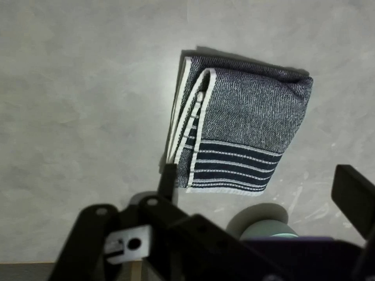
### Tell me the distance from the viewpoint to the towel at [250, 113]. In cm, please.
The camera is 45.9 cm from the towel at [250, 113].

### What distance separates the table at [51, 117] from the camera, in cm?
Approximately 45.8 cm.

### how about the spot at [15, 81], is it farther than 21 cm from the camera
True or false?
true

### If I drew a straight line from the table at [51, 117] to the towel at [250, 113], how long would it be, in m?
About 0.312 m.

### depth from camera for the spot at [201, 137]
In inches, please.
It's 18.4 in away.

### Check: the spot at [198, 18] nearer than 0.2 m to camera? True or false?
false

